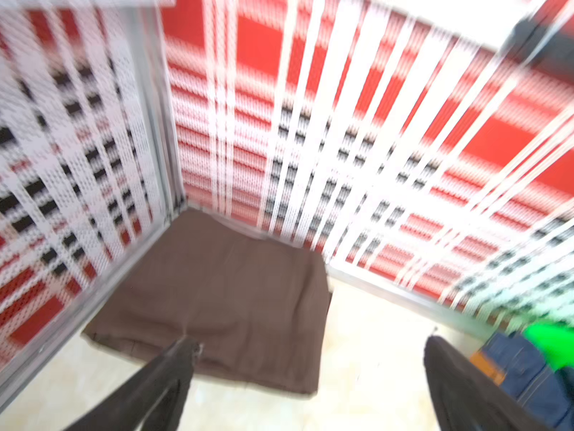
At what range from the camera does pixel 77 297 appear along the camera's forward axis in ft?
1.511

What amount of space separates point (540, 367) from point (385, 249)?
0.304 meters

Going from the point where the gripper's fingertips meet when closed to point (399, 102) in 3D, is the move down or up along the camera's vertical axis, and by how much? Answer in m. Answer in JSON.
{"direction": "up", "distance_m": 0.200}

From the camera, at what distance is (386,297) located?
1.703 feet

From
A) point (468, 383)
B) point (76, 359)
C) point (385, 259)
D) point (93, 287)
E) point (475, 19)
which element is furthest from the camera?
point (385, 259)

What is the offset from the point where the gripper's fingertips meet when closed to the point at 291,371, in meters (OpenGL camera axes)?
(0.001, -0.186, -0.298)

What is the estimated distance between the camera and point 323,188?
0.476 meters

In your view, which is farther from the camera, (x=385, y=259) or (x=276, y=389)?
(x=385, y=259)

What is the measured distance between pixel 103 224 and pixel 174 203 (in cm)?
14.9

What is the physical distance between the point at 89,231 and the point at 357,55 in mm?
498

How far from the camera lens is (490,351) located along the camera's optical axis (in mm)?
412

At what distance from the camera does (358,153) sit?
1.318 ft

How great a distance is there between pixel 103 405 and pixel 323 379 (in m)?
0.405

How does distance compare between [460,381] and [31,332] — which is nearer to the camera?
[460,381]

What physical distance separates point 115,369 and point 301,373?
0.267m

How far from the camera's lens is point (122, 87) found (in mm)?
389

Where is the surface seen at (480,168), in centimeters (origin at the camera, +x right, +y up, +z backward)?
(30.0, 6.7, -35.0)

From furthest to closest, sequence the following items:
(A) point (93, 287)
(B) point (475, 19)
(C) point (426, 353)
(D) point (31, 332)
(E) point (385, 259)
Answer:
(E) point (385, 259) → (A) point (93, 287) → (D) point (31, 332) → (B) point (475, 19) → (C) point (426, 353)

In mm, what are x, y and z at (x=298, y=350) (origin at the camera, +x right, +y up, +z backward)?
(22, -216, -416)

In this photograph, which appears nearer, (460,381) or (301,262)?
(460,381)

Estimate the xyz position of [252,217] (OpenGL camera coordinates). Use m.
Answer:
(-0.081, -0.004, -0.596)

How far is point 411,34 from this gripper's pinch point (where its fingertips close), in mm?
343

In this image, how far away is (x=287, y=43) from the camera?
32.9 cm

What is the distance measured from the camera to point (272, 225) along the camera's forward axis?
596 millimetres

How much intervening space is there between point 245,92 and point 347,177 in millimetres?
221

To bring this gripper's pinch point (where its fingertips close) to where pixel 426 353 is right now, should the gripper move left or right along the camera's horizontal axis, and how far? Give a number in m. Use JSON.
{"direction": "right", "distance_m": 0.046}

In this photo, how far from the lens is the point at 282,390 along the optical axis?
1.234 ft
